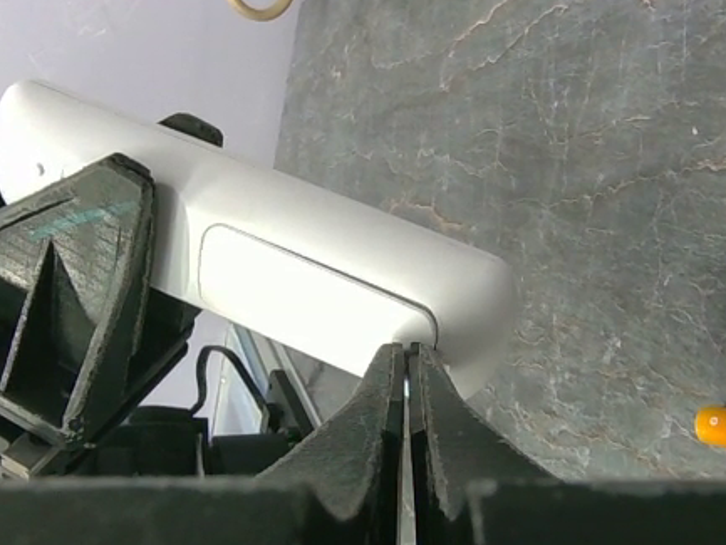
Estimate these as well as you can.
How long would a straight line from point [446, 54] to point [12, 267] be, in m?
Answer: 0.229 m
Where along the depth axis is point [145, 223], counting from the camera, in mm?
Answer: 155 mm
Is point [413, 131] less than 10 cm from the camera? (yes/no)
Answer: No
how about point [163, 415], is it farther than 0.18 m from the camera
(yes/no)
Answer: Yes
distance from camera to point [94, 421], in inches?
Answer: 7.4 in
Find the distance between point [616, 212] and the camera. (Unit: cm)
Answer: 21.4 cm
